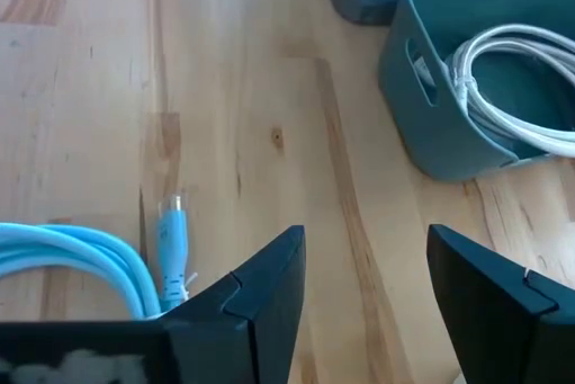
Next target the grey bin seen at (448, 10): what gripper-frame move gets the fingertips there, in centimeters? Roughly is fine.
Answer:
7 centimeters to the right; 8 centimeters up; 20 centimeters forward.
